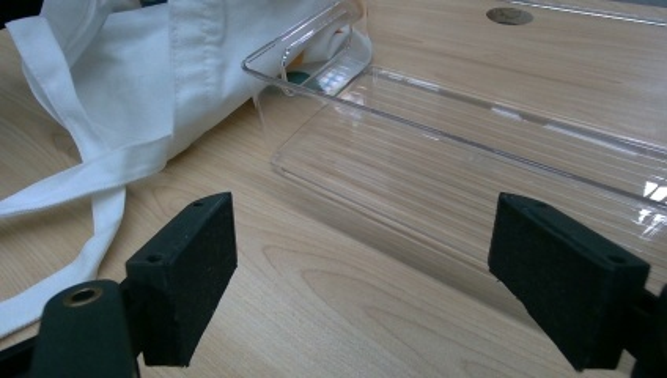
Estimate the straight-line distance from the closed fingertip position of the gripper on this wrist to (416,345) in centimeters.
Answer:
8.6

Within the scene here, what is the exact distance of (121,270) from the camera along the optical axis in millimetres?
193

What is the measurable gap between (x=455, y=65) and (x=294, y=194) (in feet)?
0.684

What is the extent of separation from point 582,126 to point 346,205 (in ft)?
0.627

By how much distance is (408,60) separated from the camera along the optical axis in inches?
13.08

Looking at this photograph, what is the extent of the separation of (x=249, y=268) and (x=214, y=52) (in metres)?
0.147

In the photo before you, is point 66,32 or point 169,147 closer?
point 169,147

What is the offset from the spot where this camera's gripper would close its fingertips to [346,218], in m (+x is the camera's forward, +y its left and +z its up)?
(0.097, 0.000, -0.012)

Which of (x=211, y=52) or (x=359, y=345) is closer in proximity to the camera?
(x=359, y=345)

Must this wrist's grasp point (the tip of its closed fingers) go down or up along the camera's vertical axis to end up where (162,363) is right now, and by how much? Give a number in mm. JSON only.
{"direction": "down", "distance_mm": 28}

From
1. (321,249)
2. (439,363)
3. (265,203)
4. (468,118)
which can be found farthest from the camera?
(468,118)

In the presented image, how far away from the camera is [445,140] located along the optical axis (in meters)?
0.138

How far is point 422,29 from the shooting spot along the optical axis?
1.229 feet

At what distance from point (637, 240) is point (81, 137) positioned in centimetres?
34.9

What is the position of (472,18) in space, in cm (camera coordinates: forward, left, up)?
(38.7, -15.9, 19.4)

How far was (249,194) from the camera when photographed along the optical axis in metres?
0.227

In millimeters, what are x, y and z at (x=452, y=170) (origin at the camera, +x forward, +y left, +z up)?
(231, -81, 12)

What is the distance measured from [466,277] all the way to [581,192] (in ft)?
0.246

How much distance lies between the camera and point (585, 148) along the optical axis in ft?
0.783

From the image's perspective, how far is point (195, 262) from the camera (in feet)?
0.244

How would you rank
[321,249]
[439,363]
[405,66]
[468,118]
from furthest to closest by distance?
[405,66], [468,118], [321,249], [439,363]

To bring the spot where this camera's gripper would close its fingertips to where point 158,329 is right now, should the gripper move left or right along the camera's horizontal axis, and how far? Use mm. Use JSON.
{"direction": "left", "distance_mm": 43}

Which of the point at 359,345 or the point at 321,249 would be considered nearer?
the point at 359,345

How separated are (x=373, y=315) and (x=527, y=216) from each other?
0.107 metres

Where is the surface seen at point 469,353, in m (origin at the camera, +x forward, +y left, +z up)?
(0.155, -0.062, -0.075)

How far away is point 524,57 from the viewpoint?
32.4cm

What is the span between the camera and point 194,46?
225 millimetres
